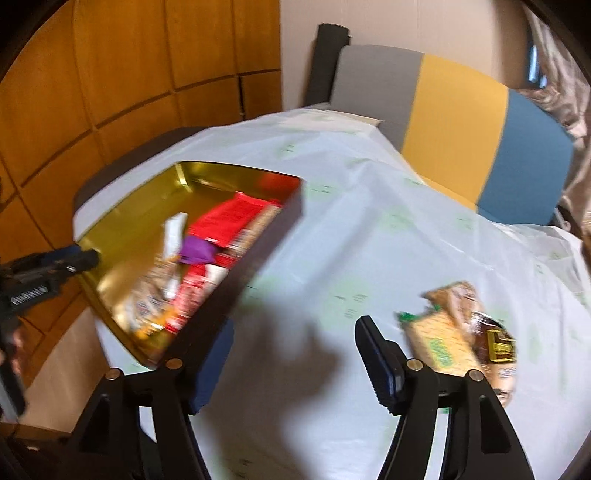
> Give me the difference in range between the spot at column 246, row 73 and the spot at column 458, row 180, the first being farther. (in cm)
Roughly 23.3cm.
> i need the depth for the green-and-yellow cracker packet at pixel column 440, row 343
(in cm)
Roughly 16.5cm.
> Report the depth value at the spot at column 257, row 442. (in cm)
Roughly 13.8cm.
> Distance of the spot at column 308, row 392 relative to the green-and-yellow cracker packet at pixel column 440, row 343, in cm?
Roughly 12.7cm.
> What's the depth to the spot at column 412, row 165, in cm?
Roughly 79.6cm.
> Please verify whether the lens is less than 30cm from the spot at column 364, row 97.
No.
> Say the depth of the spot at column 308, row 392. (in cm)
Roughly 16.8cm.
